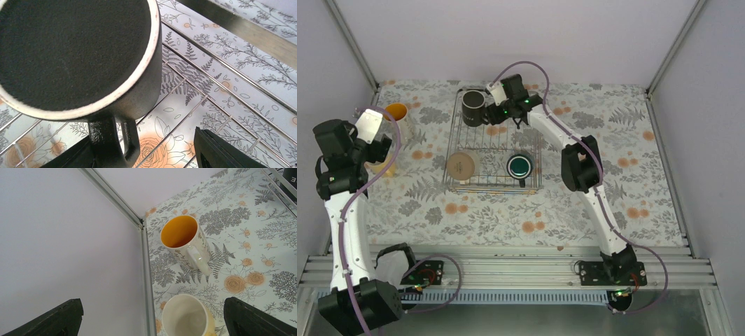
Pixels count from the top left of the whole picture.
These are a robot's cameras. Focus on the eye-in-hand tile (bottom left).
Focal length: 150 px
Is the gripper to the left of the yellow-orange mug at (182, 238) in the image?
yes
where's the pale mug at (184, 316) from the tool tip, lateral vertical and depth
Shift 7 centimetres to the right, 19 centimetres down and 17 centimetres forward.
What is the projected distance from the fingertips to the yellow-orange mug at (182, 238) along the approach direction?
30 centimetres in the pointing direction.
